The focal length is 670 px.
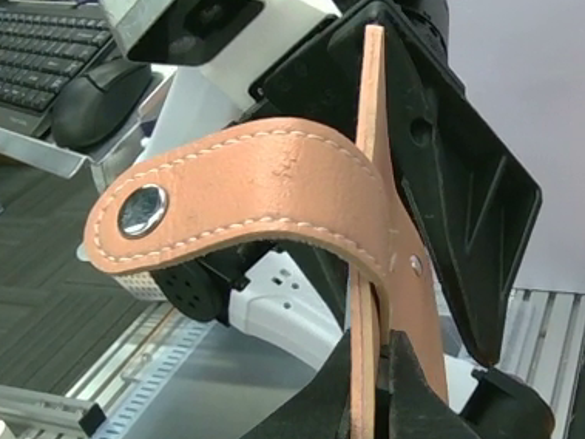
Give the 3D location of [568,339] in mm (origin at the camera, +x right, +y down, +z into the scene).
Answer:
(301, 130, 681)

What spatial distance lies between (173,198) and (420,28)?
8.63 inches

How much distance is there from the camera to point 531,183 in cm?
25.4

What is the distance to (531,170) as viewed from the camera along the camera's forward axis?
0.684 metres

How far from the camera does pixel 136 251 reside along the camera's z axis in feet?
0.348

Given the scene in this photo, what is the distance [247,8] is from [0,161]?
453.4 centimetres

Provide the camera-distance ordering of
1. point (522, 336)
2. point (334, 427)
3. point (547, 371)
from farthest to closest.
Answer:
point (522, 336) → point (547, 371) → point (334, 427)

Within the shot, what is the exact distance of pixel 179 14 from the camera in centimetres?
23.1

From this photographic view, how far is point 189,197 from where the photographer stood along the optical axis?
10.5 cm

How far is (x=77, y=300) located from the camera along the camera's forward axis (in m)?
2.735

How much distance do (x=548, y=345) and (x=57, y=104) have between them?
0.527 meters

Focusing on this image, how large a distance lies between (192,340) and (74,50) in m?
0.387

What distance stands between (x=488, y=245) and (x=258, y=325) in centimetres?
31.0

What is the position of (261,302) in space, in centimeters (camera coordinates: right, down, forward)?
(-2.1, 6.2, 50.4)

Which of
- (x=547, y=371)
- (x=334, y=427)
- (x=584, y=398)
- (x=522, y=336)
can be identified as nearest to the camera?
(x=334, y=427)

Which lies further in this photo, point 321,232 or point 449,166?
point 449,166

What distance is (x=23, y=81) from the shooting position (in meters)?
0.660

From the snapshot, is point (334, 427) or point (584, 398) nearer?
point (334, 427)

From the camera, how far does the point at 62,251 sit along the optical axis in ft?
10.332

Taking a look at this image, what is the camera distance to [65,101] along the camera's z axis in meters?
0.566

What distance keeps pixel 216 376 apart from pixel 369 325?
0.728m

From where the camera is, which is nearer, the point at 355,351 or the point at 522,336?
the point at 355,351

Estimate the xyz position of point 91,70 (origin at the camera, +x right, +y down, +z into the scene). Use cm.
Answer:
(-16.8, -12.7, 61.4)
